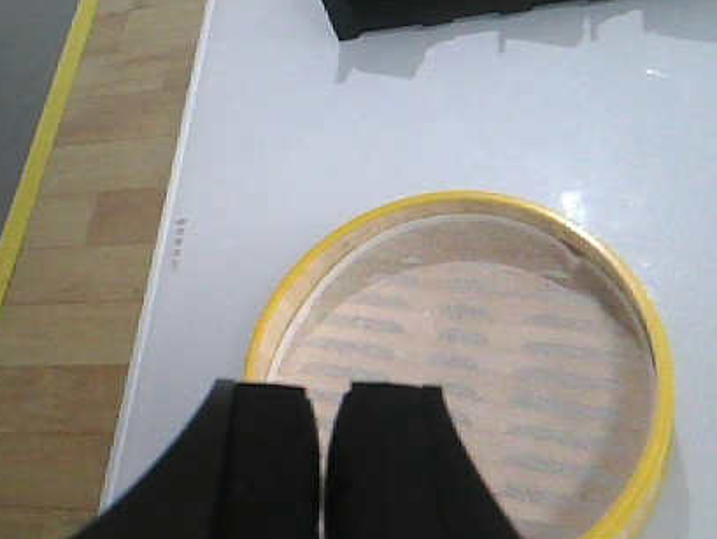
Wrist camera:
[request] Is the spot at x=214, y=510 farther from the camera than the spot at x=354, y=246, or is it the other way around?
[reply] spot at x=354, y=246
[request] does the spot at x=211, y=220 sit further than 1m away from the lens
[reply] No.
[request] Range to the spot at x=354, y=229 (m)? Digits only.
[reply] 0.507
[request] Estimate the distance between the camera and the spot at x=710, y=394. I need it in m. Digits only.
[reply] 0.466
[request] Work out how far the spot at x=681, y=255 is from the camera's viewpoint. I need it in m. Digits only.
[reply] 0.508
